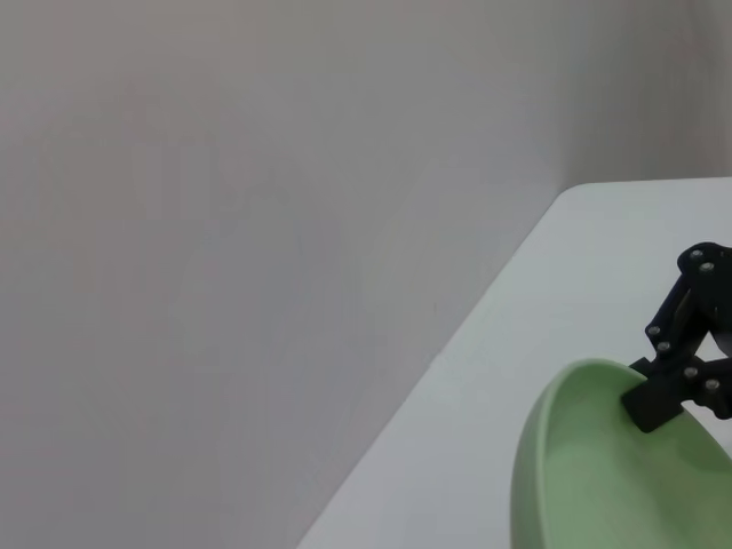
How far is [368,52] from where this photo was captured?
508 mm

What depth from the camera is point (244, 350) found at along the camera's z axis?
1.485 ft

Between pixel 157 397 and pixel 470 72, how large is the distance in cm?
37.4

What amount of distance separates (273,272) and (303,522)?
0.609ft

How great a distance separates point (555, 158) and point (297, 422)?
1.298 feet

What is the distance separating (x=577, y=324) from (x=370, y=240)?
18.4cm

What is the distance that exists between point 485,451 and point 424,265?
0.162 m

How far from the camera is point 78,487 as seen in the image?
382 mm

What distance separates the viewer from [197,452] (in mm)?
435

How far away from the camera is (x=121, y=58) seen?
14.84 inches

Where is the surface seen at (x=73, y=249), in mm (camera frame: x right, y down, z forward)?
(-149, -14, 368)

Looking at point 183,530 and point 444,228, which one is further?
point 444,228

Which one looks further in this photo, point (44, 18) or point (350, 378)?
point (350, 378)

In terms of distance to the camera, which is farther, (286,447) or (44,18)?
(286,447)

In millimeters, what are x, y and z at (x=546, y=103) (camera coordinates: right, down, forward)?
(184, -171, 688)

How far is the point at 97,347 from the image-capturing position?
1.253ft

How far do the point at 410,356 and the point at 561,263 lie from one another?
17.8 centimetres

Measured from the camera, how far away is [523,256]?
680 mm

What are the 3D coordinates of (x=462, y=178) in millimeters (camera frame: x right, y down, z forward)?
(91, -86, 607)

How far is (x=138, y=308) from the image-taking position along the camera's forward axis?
397 millimetres

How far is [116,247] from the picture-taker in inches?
15.13
